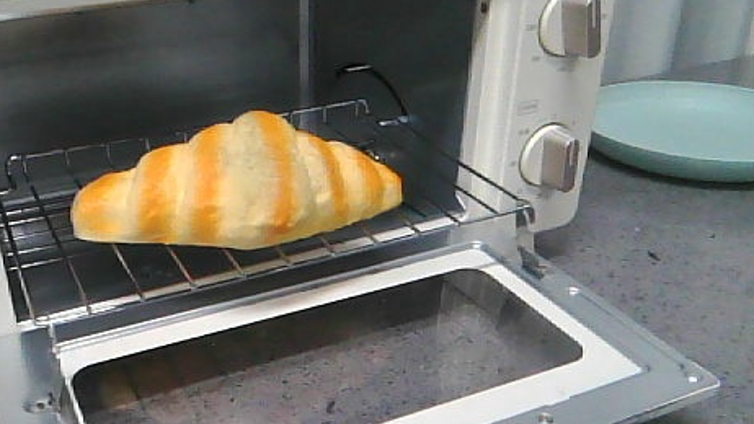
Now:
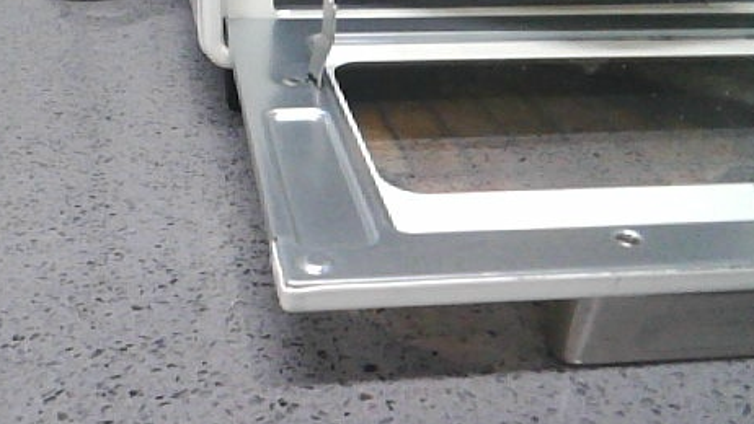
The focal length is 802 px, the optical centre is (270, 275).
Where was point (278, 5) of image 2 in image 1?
[19, 318]
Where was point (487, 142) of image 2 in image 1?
[206, 387]
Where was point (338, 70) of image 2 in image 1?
[76, 377]
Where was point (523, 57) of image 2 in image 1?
[214, 329]
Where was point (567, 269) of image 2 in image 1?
out of view
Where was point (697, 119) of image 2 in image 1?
[356, 328]
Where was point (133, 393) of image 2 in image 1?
out of view
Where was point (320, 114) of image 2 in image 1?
out of view
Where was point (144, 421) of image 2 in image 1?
out of view
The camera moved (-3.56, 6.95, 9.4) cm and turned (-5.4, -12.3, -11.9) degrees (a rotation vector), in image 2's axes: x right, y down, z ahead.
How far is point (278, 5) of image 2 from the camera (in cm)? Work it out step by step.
Same point in image 1: (19, 318)
Lens distortion: small
Corrected for the turn = (19, 318) rotated by (5.4, 12.3, 11.9) degrees = (202, 209)
Disparity in y = 209 − 5 = 204 px
Pixels from centre = 209 − 275 = -66 px
Depth = (focal length × move down − pixels from centre × move ahead) ÷ disparity = (802 × 6.95 − (-66) × 9.4) ÷ 204 = (5573.9 − (-620.4)) ÷ 204 = 6194.3 ÷ 204 = 30.4 cm
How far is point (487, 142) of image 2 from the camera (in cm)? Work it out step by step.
Same point in image 1: (206, 387)
Lens distortion: small
Corrected for the turn = (206, 387) rotated by (5.4, 12.3, 11.9) degrees = (364, 314)
Disparity in y = 314 − 142 = 172 px
Pixels from centre = 314 − 275 = 39 px
Depth = (focal length × move down − pixels from centre × move ahead) ÷ disparity = (802 × 6.95 − 39 × 9.4) ÷ 172 = (5573.9 − 366.6) ÷ 172 = 5207.3 ÷ 172 = 30.3 cm
